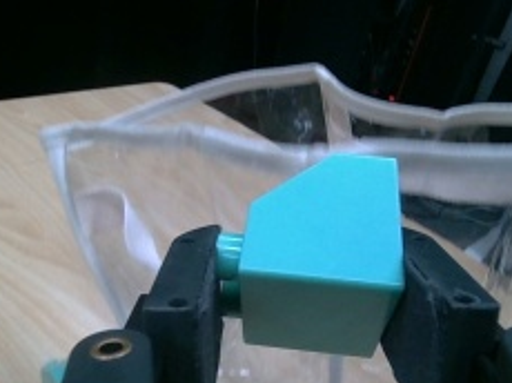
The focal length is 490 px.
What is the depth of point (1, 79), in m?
1.32
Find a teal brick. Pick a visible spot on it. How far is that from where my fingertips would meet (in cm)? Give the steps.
Where the fingertips would meet: at (298, 258), depth ≈ 11.2 cm
Teal brick: at (323, 254), depth ≈ 9.1 cm
Forward = object depth − fingertip depth = 9.1 − 11.2 = -2.1 cm
Right of the fingertips ≈ 0.3 cm
Down from the fingertips ≈ -0.2 cm
Total distance = √(forward² + right² + down²) = √((-2.1)² + 0.3² + (-0.2)²) = 2.1 cm
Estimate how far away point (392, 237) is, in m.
0.09
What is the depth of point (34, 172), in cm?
47.0
